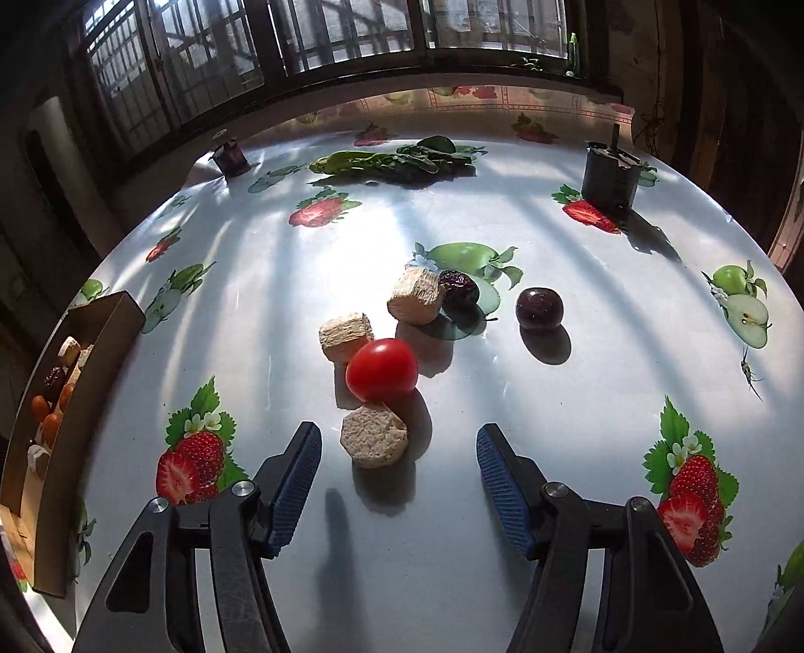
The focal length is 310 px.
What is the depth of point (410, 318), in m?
0.160
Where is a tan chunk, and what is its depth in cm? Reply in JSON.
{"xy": [373, 441], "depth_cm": 11.7}
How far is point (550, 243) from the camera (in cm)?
20.2
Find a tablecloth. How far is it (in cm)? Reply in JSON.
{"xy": [503, 578], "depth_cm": 8.9}
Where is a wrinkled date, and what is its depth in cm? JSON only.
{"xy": [460, 288], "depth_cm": 16.2}
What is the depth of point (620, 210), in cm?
21.3
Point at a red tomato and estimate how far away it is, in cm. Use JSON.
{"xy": [382, 369], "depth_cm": 12.8}
